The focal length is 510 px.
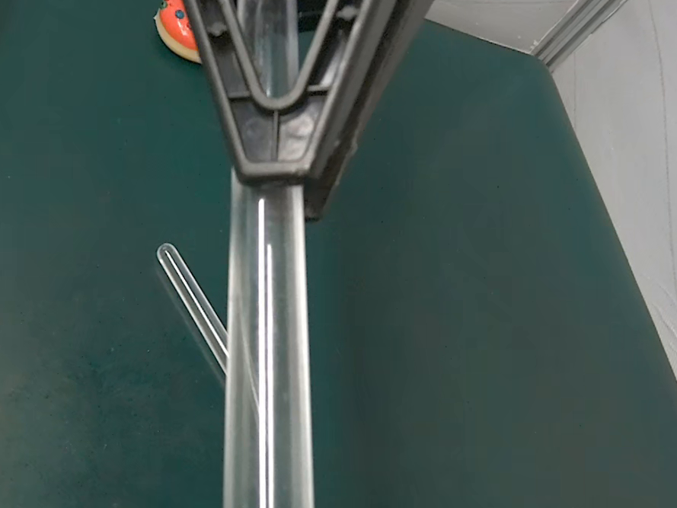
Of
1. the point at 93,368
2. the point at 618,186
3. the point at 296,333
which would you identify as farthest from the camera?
the point at 618,186

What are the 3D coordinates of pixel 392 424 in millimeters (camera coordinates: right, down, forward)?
(38, 119, 392)

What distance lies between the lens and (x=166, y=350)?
329 mm

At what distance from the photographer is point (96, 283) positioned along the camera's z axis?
32.5 centimetres

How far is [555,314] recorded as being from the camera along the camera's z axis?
551 millimetres

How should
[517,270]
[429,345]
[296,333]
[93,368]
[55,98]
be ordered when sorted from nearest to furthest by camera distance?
[296,333], [93,368], [55,98], [429,345], [517,270]

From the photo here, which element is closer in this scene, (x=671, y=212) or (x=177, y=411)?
(x=177, y=411)

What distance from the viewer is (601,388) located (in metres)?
0.53

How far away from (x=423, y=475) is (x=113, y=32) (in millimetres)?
430

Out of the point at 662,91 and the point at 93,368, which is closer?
the point at 93,368

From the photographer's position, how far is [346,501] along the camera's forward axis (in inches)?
13.57

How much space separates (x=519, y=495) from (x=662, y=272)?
34.4cm

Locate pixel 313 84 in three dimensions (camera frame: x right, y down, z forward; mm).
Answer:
(-6, -33, 109)

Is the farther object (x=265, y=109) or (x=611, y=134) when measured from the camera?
(x=611, y=134)

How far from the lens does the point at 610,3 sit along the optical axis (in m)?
0.73

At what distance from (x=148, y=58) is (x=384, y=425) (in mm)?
354

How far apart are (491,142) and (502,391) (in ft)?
0.99

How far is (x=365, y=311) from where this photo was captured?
0.43 m

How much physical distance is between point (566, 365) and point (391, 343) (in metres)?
0.20

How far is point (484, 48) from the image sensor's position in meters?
0.77

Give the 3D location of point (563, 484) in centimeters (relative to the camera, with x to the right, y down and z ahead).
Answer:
(17.7, 17.4, 44.7)

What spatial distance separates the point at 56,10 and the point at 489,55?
569 mm

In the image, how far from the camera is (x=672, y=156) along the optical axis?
64.7cm
